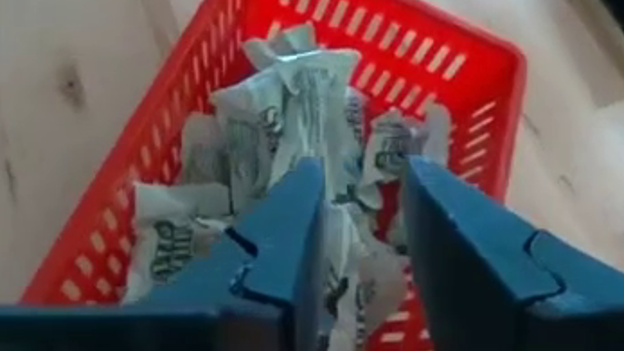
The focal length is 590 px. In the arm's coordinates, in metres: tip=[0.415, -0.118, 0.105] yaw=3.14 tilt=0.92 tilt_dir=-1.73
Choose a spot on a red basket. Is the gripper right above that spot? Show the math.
Red basket: at (439, 62)
Spot straight below the gripper: (285, 307)
Offset right in the picture ~ 0.052 m
Offset up in the picture ~ 0.086 m
Picture right, in the arm's axes = (cos(yaw), sin(yaw)) = (cos(3.14), sin(3.14)) = (-1.000, 0.002)
Picture up, in the arm's axes = (-sin(yaw), cos(yaw)) = (-0.002, -1.000)
Move = offset right * picture right + offset up * picture up = 0.052 * (-1.000, 0.002) + 0.086 * (-0.002, -1.000) = (-0.052, -0.086) m
New position = tip + move = (0.415, -0.118) + (-0.052, -0.086) = (0.363, -0.204) m
Length of the move = sqrt((-0.052)**2 + (-0.086)**2) = 0.100 m
Lined up (within 0.02 m)? 0.100 >= 0.02, so no
